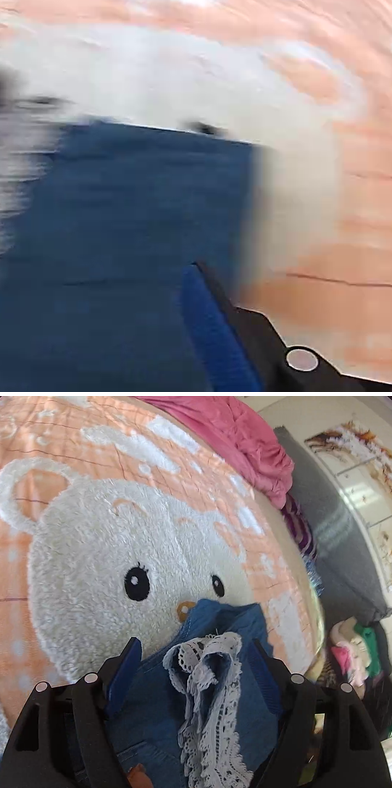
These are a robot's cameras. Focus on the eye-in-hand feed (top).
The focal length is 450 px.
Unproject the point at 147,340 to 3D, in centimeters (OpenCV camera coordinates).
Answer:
(-1.7, 5.8, 17.4)

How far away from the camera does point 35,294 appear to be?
17.9cm

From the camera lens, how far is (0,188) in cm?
20.5

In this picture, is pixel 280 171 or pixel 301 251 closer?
pixel 301 251

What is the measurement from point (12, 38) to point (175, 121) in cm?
18.4

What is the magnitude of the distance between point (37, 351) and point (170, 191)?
0.096m

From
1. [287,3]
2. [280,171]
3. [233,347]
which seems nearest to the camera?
[233,347]

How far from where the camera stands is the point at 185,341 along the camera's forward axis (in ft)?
0.577

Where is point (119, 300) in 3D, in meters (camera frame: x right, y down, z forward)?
(-0.030, 0.044, 0.183)

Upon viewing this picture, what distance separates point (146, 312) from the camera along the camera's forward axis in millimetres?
182

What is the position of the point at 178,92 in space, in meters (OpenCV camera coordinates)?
(-0.011, -0.073, 0.311)

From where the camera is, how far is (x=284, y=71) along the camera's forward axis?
33.5 centimetres

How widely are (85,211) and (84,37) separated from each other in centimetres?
21.5

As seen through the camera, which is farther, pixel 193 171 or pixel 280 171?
pixel 280 171

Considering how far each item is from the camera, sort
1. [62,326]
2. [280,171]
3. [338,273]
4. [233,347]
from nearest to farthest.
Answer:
[233,347], [62,326], [338,273], [280,171]

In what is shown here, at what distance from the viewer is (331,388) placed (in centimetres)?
7.6

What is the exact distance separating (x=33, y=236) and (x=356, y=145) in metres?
0.209

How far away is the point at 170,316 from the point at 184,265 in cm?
2.5

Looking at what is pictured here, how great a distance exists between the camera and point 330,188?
0.840 ft

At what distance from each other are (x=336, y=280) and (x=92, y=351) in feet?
0.394

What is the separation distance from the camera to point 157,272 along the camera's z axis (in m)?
0.192

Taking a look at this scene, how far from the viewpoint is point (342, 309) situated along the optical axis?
7.91 inches
